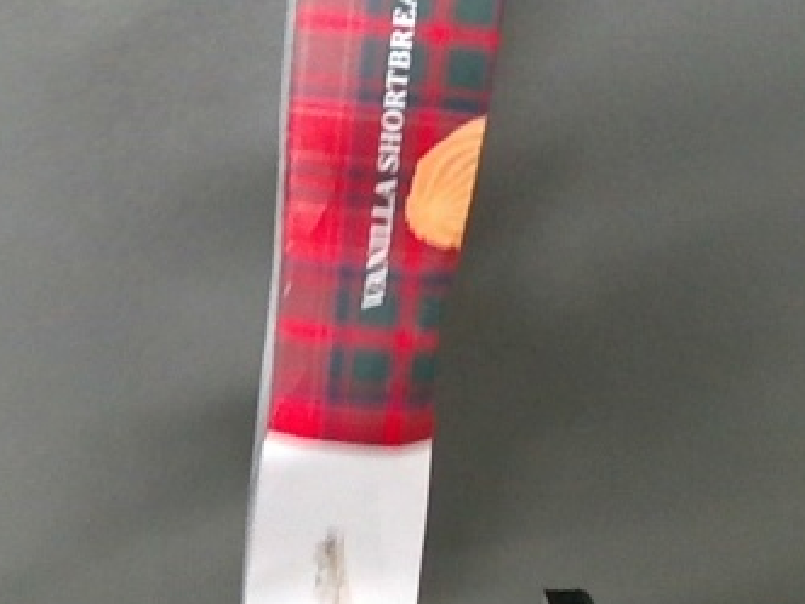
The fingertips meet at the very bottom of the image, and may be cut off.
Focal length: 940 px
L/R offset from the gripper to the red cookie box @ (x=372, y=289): right by 2.1 cm
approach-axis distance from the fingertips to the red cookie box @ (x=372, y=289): 3.7 cm
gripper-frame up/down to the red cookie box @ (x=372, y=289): up by 4.9 cm
